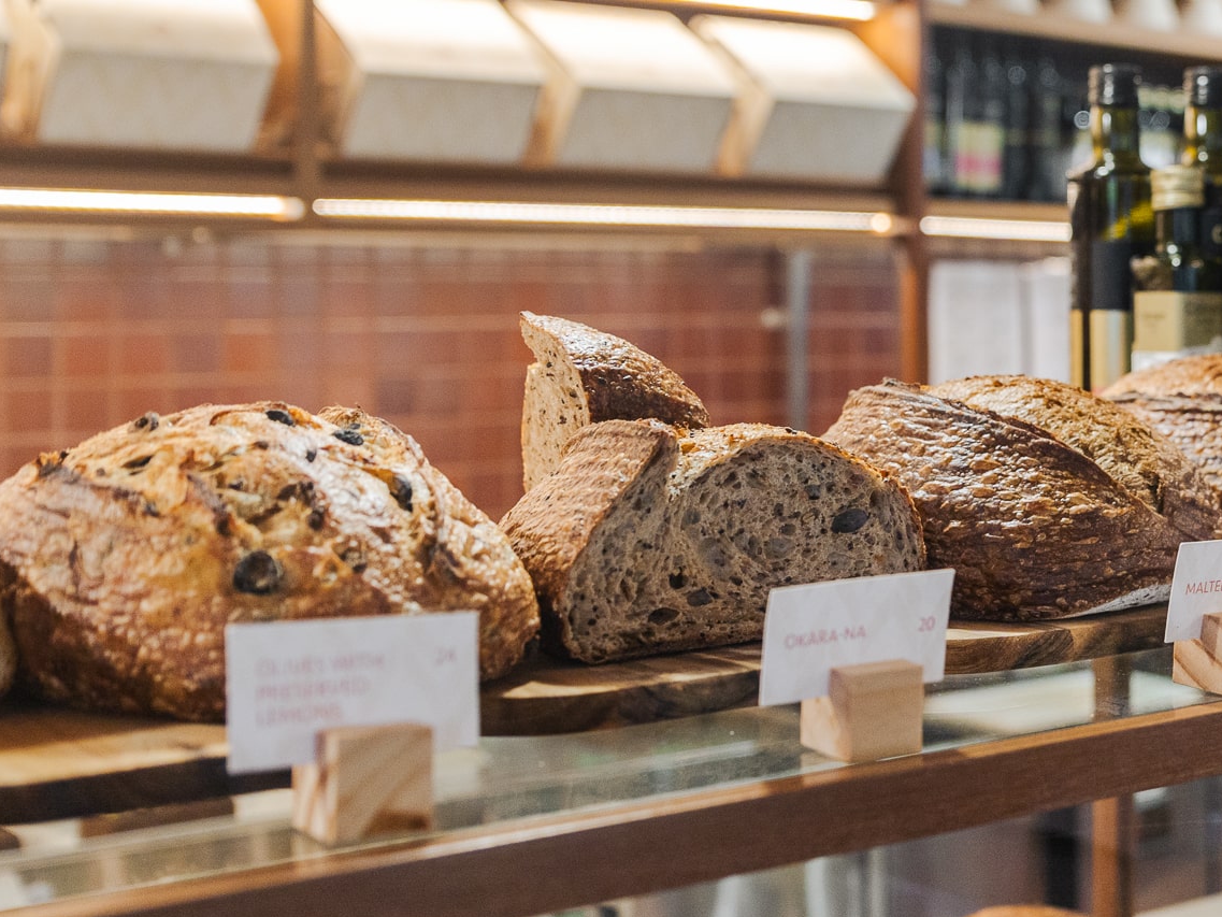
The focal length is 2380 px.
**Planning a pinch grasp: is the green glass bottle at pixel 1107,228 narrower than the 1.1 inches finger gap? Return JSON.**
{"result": false}

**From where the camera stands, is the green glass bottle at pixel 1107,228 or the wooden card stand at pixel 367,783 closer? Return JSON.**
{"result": "wooden card stand"}

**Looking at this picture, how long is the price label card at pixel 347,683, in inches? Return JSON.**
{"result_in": 3.6}

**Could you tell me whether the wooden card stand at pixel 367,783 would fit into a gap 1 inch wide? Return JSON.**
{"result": false}

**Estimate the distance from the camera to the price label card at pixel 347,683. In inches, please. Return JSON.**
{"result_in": 34.2}

